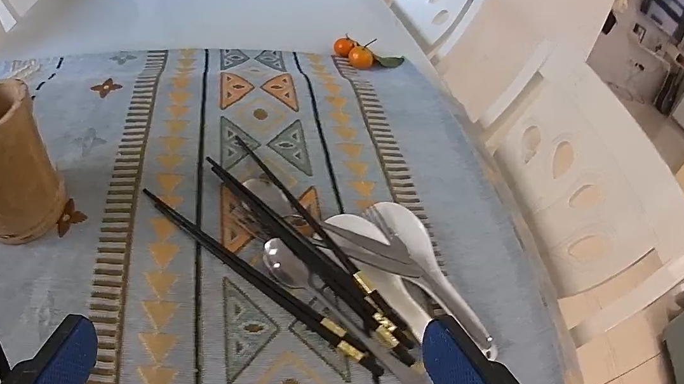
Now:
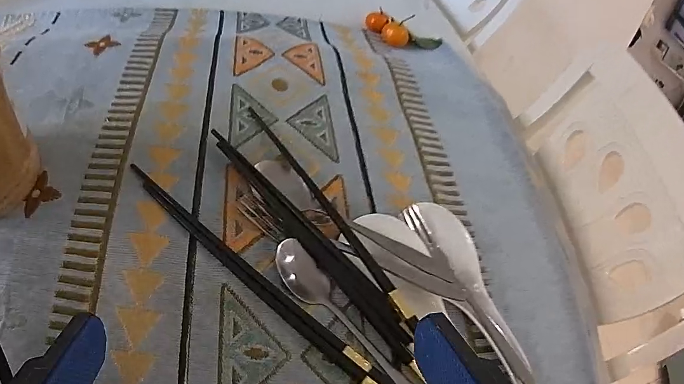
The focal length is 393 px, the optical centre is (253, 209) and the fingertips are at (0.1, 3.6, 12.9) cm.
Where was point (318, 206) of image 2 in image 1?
[296, 212]
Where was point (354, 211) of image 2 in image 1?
[325, 213]
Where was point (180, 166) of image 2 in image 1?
[182, 188]
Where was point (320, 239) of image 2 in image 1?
[297, 237]
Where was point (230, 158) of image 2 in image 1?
[222, 179]
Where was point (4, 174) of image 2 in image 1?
[40, 203]
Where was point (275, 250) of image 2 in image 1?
[263, 248]
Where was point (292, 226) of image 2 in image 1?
[275, 229]
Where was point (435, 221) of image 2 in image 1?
[394, 217]
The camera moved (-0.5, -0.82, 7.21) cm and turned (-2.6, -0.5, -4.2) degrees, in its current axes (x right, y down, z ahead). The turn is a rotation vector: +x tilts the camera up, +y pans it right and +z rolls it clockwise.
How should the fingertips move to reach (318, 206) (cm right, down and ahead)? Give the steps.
Same point in image 1: (296, 212)
Lens distortion: small
Without the rotation = (296, 212) rotated by (2.6, 0.5, 4.2) degrees = (300, 197)
Shift in x = 300 - 318 = -18 px
Pixels from centre = 300 - 253 = 47 px
Depth = (focal length · move right - pixels from centre · move ahead) / shift = (393 · (-0.5) - 47 · 7.21) / (-18) = (-196.5 - 338.87) / (-18) = -535.37 / (-18) = 29.7 cm
Right of the camera = (x - centre x) · depth / focal length = (318 - 253) · 29.7 / 393 = 4.9 cm
Down from the camera = (y - centre y) · depth / focal length = (206 - 209) · 29.7 / 393 = -0.2 cm
Offset = (right, down, depth) - fingertips = (4.9, -0.2, 29.7) - (0.1, 3.6, 12.9) = (4.8, -3.8, 16.8) cm
Between the fingers? no
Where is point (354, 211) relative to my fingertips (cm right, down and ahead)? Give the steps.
Same point in image 1: (325, 213)
Lens distortion: too large to triangulate
Estimated depth ≈ 29.0 cm
Right of the camera ≈ 7.6 cm
Down from the camera ≈ 0.1 cm
Offset = (right, down, depth) - fingertips = (7.6, 0.1, 29.0) - (0.1, 3.6, 12.9) = (7.5, -3.5, 16.1) cm
Between the fingers? no
